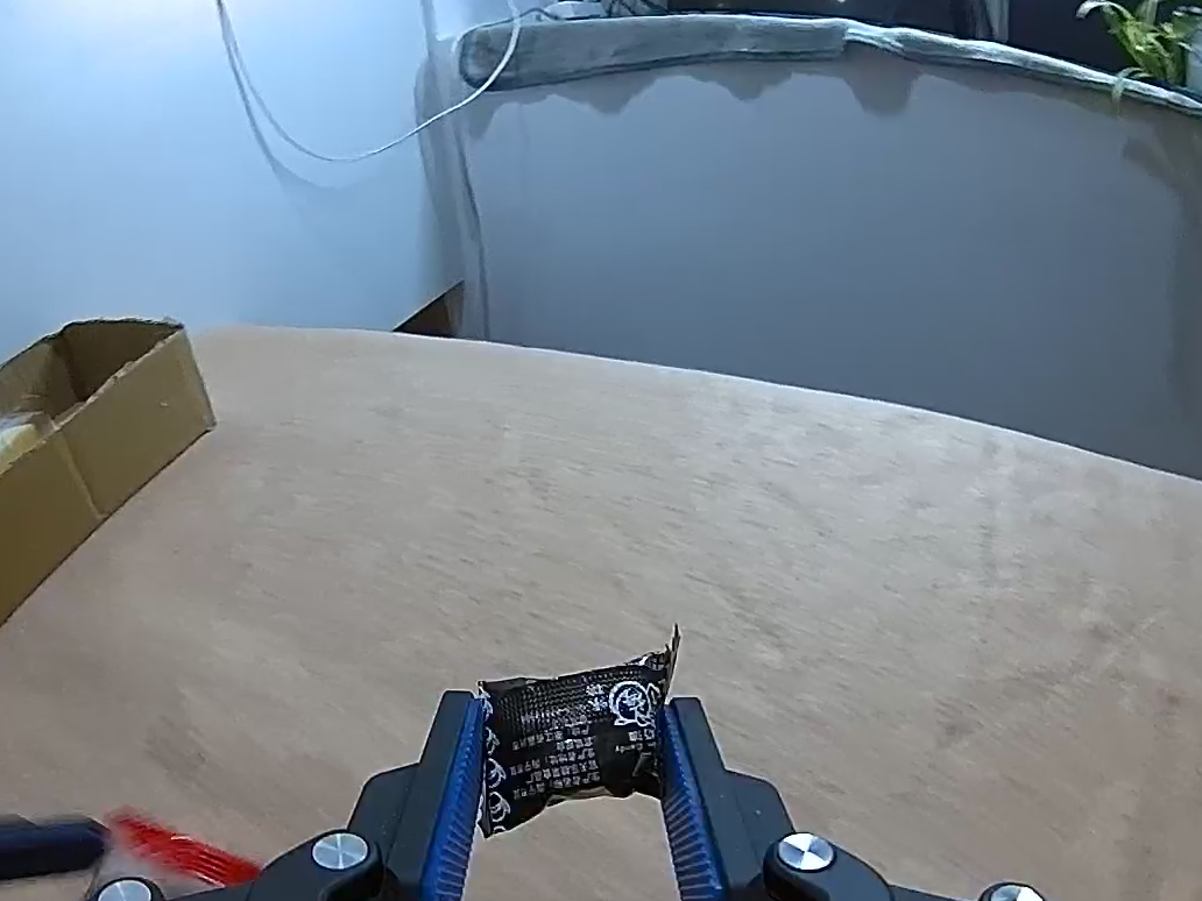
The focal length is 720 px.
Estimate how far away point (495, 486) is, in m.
0.308
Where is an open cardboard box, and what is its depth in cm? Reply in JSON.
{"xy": [9, 483], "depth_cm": 25.2}
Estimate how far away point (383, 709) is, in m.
0.220
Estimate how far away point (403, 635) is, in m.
0.245
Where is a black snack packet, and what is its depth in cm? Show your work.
Position in the image: (575, 747)
Edges: (565, 674), (596, 795)
Apparent size = √((596 − 565)² + (795 − 674)²) = 125 px
Real size ≈ 2.2 cm
Distance = focal length × real size ÷ apparent size = 720 × 2.2 ÷ 125 = 12.7 cm
